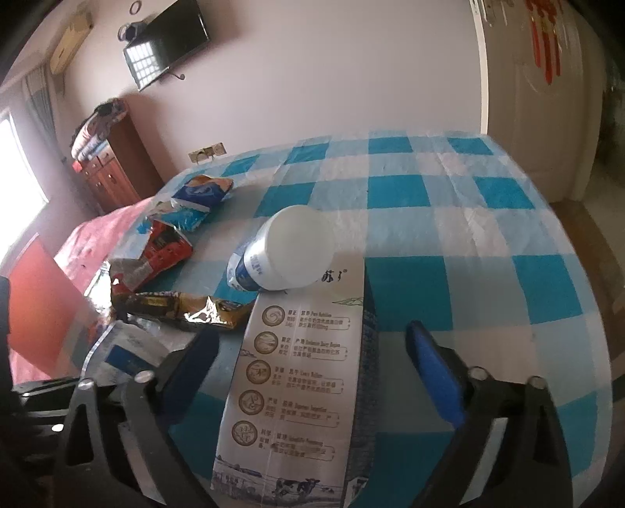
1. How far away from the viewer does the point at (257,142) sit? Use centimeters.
Somewhere near 137.2 centimeters.
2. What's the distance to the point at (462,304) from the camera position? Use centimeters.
I'd say 12.3 centimeters.
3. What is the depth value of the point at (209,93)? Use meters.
Roughly 1.127 meters from the viewpoint.
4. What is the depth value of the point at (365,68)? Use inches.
It's about 35.3 inches away.
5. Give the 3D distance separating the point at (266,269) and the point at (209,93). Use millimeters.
1585 millimeters
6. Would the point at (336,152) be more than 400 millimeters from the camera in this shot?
No.
